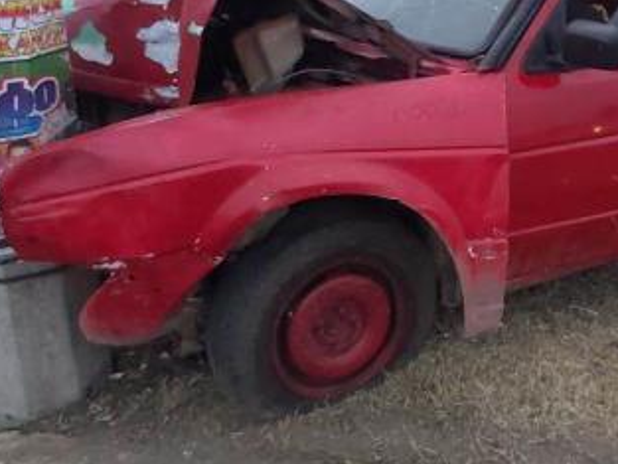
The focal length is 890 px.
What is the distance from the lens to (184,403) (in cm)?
299

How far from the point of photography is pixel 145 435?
2.87 meters

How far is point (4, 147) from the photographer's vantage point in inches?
101

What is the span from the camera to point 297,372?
9.36 ft

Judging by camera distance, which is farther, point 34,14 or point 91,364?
point 91,364

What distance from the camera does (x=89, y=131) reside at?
2.68 meters

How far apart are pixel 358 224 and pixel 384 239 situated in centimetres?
10

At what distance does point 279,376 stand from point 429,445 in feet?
1.65

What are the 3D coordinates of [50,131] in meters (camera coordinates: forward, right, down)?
(2.64, -0.75, -0.30)

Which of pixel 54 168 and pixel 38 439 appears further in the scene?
pixel 38 439

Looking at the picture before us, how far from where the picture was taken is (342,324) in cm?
287

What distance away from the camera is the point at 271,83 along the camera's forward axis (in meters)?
2.71

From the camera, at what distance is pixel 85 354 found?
9.91 ft

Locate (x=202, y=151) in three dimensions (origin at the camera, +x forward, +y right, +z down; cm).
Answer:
(242, -29, -22)

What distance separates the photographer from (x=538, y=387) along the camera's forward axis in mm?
3030

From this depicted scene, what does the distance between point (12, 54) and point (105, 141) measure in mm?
383

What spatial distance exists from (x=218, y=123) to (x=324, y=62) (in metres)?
0.62

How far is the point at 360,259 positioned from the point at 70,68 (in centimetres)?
108

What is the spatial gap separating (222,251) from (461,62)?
96 centimetres

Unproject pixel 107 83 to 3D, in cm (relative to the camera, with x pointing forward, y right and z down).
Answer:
(281, -63, -47)
